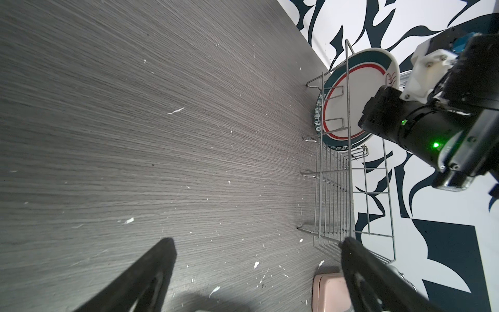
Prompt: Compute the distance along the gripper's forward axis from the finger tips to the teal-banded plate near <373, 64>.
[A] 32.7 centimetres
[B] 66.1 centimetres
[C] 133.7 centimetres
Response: A

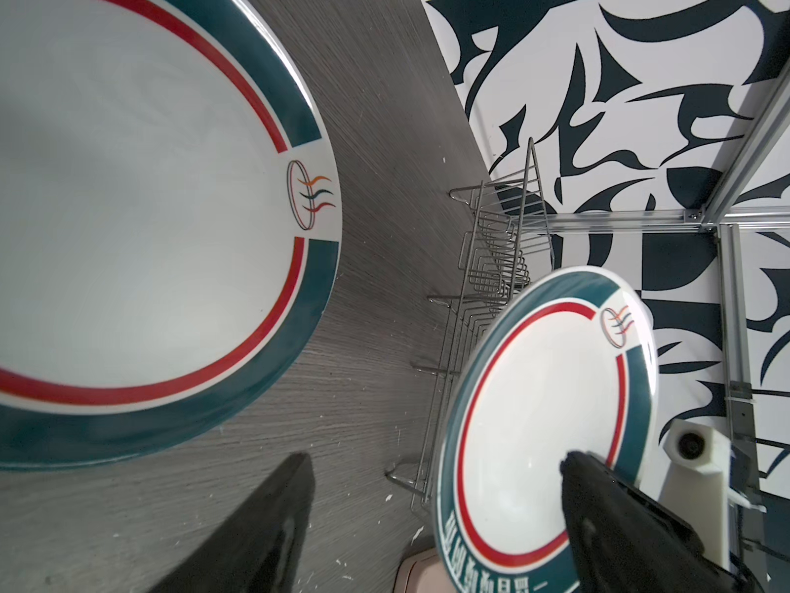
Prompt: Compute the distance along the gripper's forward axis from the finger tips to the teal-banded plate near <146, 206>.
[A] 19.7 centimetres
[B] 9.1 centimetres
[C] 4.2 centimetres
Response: B

